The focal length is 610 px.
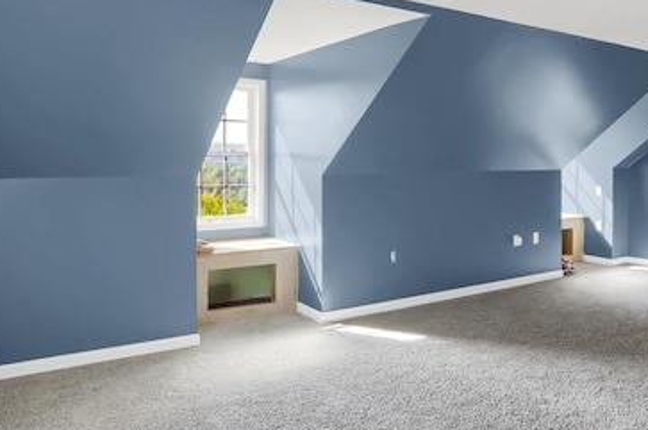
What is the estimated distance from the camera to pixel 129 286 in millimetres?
4152

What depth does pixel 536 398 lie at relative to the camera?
3.18 m

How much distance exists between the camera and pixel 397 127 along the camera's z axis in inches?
178

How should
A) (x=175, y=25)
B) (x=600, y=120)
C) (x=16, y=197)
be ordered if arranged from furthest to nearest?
1. (x=600, y=120)
2. (x=16, y=197)
3. (x=175, y=25)

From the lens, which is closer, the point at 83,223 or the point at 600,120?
the point at 83,223

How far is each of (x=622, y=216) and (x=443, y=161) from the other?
2.98 m

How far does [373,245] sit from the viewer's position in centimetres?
499

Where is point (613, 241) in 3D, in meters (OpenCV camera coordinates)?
(3.33, 0.31, 6.73)

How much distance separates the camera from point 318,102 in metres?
4.70

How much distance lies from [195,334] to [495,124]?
9.20 ft

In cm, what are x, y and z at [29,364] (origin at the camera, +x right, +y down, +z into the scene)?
(-169, 86, 389)

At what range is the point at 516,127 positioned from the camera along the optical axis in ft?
16.6

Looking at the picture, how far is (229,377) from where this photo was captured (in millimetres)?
3693

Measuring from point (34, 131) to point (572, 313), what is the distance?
3985mm

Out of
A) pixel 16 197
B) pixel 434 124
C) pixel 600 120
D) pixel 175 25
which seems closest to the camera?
pixel 175 25

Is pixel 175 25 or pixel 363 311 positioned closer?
pixel 175 25

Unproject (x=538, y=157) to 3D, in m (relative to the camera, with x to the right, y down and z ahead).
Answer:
(2.07, -0.55, 5.67)

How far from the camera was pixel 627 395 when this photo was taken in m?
3.17

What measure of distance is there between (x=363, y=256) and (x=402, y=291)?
51cm

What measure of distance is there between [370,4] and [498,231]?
3.01 m

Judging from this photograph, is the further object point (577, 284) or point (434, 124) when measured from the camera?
point (577, 284)

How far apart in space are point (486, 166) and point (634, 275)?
218 cm

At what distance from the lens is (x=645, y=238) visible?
672cm
